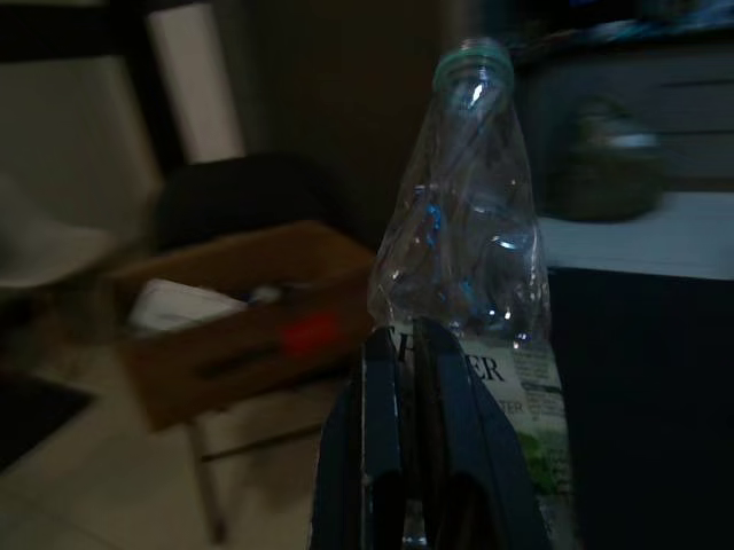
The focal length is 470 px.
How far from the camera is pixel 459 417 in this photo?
0.07 metres

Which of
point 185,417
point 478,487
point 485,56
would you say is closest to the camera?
point 478,487

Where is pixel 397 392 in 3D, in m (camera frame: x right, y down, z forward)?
(0.005, 0.022, 0.080)

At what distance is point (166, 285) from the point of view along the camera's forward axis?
0.90 m

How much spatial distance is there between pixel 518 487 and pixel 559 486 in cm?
3.8

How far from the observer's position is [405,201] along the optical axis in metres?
0.13

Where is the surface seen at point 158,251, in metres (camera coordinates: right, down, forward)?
(-0.439, -0.034, 0.981)

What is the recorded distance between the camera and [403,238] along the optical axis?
12.0cm

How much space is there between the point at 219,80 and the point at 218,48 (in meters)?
0.06

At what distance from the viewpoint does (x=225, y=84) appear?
981 mm

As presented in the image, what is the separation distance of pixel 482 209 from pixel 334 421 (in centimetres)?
7.2

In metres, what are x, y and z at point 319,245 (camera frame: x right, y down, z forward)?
(-0.098, -0.046, 0.982)

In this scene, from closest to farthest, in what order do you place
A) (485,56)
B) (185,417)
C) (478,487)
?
(478,487), (485,56), (185,417)

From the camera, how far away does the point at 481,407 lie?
77 mm

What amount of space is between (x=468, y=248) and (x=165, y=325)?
852 mm

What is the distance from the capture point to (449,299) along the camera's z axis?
119 mm

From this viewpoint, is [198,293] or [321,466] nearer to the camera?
[321,466]

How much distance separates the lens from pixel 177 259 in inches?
35.76

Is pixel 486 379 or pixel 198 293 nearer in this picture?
pixel 486 379

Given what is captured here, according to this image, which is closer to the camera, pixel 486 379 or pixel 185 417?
pixel 486 379

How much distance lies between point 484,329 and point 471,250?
0.02 metres

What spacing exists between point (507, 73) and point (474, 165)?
0.03 meters

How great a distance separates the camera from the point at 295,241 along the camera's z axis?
3.200 feet
